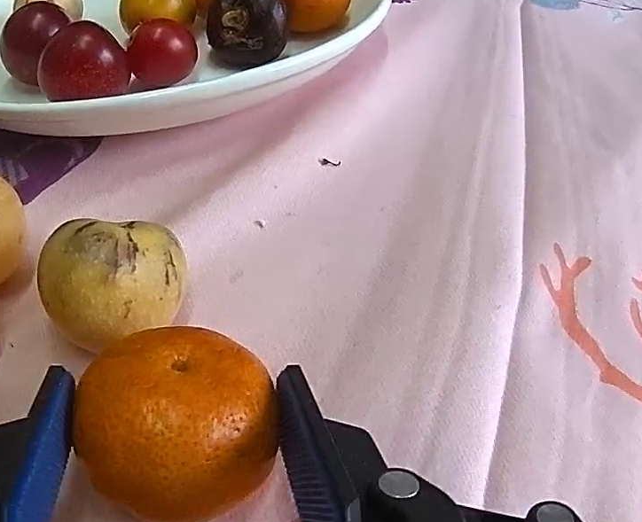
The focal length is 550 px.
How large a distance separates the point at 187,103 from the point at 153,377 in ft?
0.35

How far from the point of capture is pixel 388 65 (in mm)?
254

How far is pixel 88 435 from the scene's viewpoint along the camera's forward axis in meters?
0.10

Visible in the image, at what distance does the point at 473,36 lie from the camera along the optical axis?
28.1 cm

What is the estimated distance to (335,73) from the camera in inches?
9.60

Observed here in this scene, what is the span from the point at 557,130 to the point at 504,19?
11.5 cm

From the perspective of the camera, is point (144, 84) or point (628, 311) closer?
point (628, 311)

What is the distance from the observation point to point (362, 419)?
139 millimetres

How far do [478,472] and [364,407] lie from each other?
0.118 ft

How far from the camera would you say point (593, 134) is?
0.733 ft

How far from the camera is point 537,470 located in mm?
132

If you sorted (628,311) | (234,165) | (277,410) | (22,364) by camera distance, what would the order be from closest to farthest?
(277,410), (22,364), (628,311), (234,165)

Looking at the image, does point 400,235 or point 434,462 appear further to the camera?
point 400,235

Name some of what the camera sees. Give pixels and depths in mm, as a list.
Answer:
- pink tablecloth (486,189): 200 mm
- orange mandarin (174,421): 101 mm

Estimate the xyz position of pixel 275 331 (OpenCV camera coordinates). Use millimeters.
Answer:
(-13, 20, 157)

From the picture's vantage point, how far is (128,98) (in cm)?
16.7

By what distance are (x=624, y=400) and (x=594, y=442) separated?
19 millimetres

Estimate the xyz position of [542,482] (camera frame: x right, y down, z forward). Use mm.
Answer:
(62, 58, 130)
